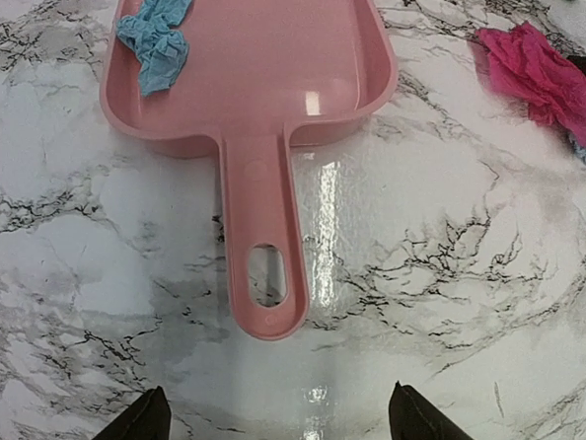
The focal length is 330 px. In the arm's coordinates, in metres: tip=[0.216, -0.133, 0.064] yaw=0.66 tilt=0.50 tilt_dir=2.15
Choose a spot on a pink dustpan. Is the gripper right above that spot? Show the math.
Pink dustpan: pixel (286, 70)
Where the gripper would land: (274, 355)
Offset right in the picture ~ 0.009 m
Offset up in the picture ~ 0.144 m
Picture right, in the arm's axes = (cos(yaw), sin(yaw)) = (cos(0.66), sin(0.66)) = (0.790, 0.613)
Picture up, in the arm's axes = (-sin(yaw), cos(yaw)) = (-0.613, 0.790)
Move = offset right * picture right + offset up * picture up = 0.009 * (0.790, 0.613) + 0.144 * (-0.613, 0.790) = (-0.081, 0.119) m
Target = tip + move = (0.216, -0.133) + (-0.081, 0.119) = (0.135, -0.014) m
Length of the move = sqrt((-0.081)**2 + 0.119**2) = 0.144 m
Lined up (within 0.02 m)? 0.144 >= 0.02, so no
